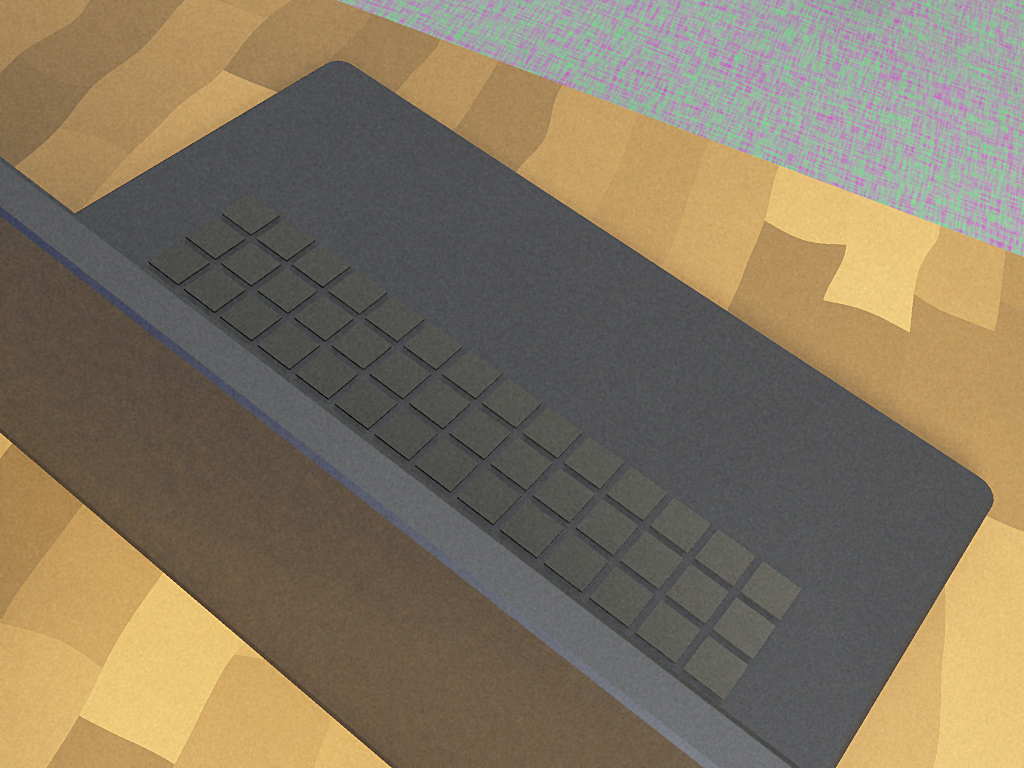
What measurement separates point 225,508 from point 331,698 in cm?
12.0

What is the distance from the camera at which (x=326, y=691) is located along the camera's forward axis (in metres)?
0.343

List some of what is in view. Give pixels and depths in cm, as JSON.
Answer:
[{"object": "laptop", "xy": [500, 411], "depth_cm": 44.1}]

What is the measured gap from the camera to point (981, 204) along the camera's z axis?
1.664 m

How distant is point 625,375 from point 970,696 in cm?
16.7

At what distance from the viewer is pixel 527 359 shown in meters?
0.460

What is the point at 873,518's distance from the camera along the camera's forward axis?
44.2cm

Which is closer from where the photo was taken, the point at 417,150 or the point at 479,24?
the point at 417,150

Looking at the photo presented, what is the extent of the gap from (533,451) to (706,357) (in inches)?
3.51

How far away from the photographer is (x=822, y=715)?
1.277 ft

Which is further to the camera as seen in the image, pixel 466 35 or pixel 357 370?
pixel 466 35

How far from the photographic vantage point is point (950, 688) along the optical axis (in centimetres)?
41.8

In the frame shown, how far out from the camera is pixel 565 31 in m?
1.744

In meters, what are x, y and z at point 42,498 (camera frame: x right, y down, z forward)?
(-0.157, 0.038, 0.402)

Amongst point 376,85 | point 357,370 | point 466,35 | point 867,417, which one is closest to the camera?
point 357,370

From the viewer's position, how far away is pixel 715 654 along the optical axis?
0.395 m

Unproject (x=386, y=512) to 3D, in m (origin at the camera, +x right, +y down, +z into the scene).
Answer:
(-0.018, 0.018, 0.172)

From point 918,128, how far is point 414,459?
1.517 metres
